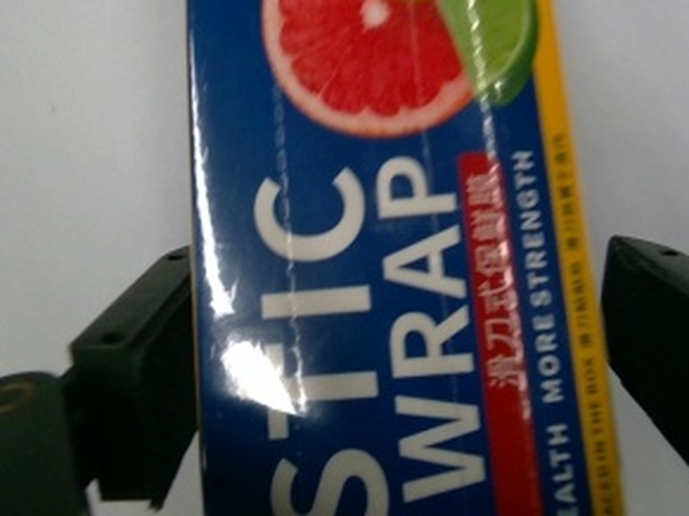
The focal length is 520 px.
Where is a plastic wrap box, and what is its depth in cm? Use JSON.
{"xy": [380, 304], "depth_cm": 6.7}
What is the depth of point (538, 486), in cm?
6.5
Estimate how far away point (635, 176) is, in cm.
12.5
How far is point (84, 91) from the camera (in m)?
0.127
